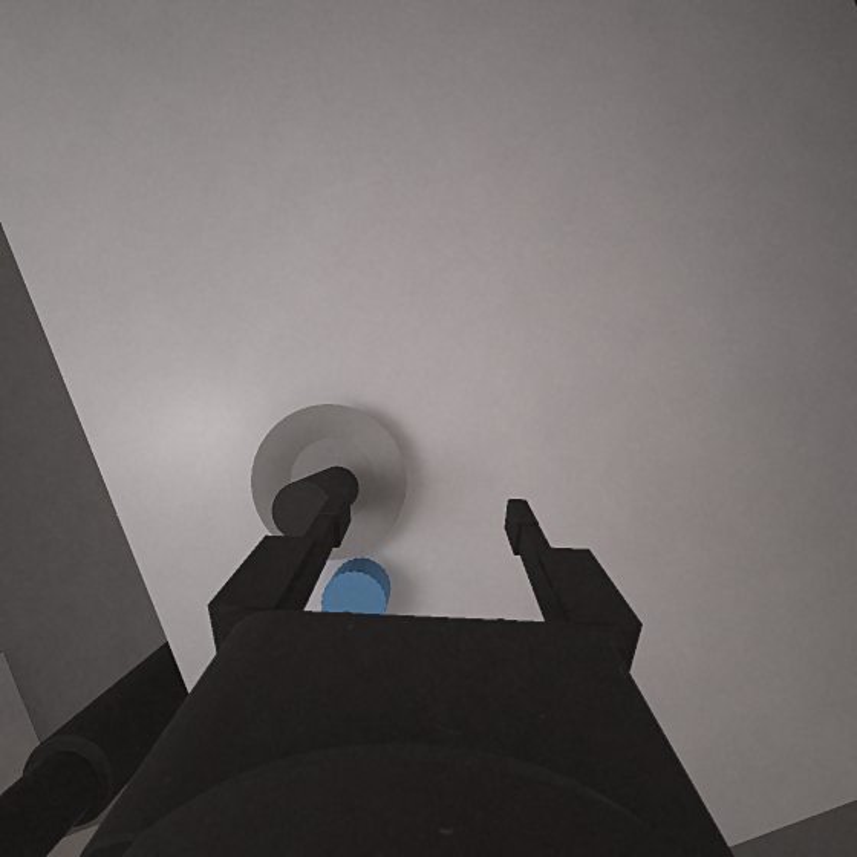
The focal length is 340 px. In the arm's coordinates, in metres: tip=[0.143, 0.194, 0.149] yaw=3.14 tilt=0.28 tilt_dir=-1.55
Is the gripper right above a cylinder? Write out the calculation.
Cylinder: pixel (309, 498)
Where the gripper would land: (430, 462)
Gap right in the image ≈ -0.086 m
Gap up in the image ≈ -0.019 m
Image right, in the arm's axes = (cos(yaw), sin(yaw)) = (cos(3.14), sin(3.14)) = (-1.000, 0.002)
Image up, in the arm's axes = (-sin(yaw), cos(yaw)) = (-0.002, -1.000)
Move = gap right × image right + gap up × image up = -0.086 × (-1.000, 0.002) + (-0.019) × (-0.002, -1.000) = (0.086, 0.019) m
Target = tip + move = (0.143, 0.194) + (0.086, 0.019) = (0.229, 0.213) m
Distance to move = √(0.086² + 0.019²) = 0.088 m
Lined up (within 0.02 m)? 0.088 ≥ 0.02, so no
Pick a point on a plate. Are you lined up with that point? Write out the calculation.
Plate: pixel (334, 447)
Where the gripper would land: (430, 462)
Gap right in the image ≈ -0.096 m
Gap up in the image ≈ 0.011 m
Image right, in the arm's axes = (cos(yaw), sin(yaw)) = (cos(3.14), sin(3.14)) = (-1.000, 0.002)
Image up, in the arm's axes = (-sin(yaw), cos(yaw)) = (-0.002, -1.000)
Move = gap right × image right + gap up × image up = -0.096 × (-1.000, 0.002) + 0.011 × (-0.002, -1.000) = (0.096, -0.011) m
Target = tip + move = (0.143, 0.194) + (0.096, -0.011) = (0.239, 0.183) m
Distance to move = √(0.096² + (-0.011)²) = 0.097 m
Lined up (within 0.02 m)? 0.097 ≥ 0.02, so no
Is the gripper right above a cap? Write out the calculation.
Cap: pixel (357, 588)
Where the gripper would land: (430, 462)
Gap right in the image ≈ -0.062 m
Gap up in the image ≈ -0.113 m
Image right, in the arm's axes = (cos(yaw), sin(yaw)) = (cos(3.14), sin(3.14)) = (-1.000, 0.002)
Image up, in the arm's axes = (-sin(yaw), cos(yaw)) = (-0.002, -1.000)
Move = gap right × image right + gap up × image up = -0.062 × (-1.000, 0.002) + (-0.113) × (-0.002, -1.000) = (0.062, 0.113) m
Target = tip + move = (0.143, 0.194) + (0.062, 0.113) = (0.205, 0.307) m
Distance to move = √(0.062² + 0.113²) = 0.129 m
Lined up (within 0.02 m)? 0.129 ≥ 0.02, so no
